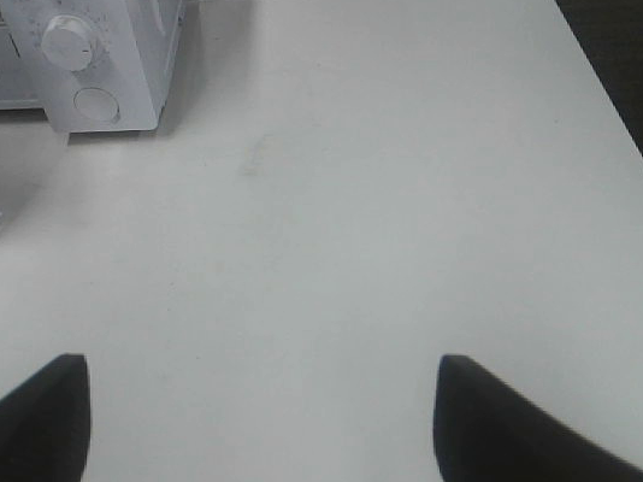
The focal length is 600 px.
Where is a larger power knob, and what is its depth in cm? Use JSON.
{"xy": [69, 40], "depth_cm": 43.8}
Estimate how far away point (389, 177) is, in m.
0.49
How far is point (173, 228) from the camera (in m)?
0.47
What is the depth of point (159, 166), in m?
0.52
